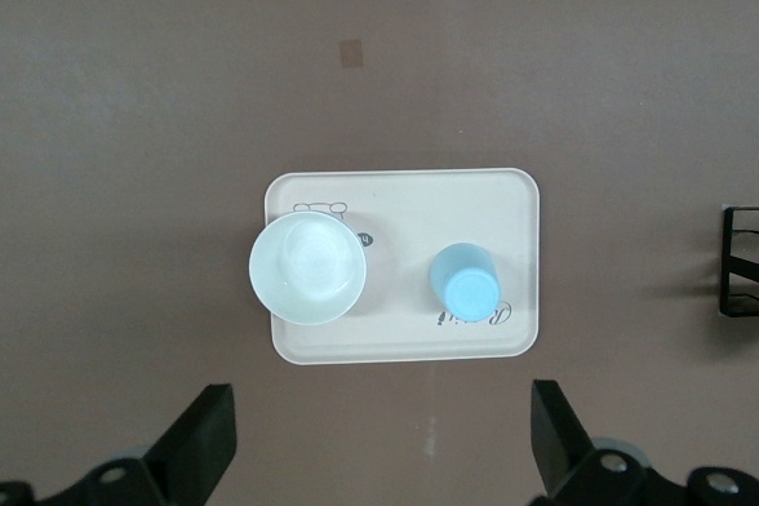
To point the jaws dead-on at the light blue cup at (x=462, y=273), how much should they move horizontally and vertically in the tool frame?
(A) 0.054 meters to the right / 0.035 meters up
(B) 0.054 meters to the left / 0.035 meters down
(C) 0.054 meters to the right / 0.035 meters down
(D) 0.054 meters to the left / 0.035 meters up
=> (C) 0.054 meters to the right / 0.035 meters down
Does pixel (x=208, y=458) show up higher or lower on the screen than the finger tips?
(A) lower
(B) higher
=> (A) lower
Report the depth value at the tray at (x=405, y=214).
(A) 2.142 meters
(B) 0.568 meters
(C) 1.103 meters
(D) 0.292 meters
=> (B) 0.568 meters
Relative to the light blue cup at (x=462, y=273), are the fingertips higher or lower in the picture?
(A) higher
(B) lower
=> (B) lower
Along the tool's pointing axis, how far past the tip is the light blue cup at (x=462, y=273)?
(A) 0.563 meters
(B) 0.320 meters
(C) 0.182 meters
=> (B) 0.320 meters
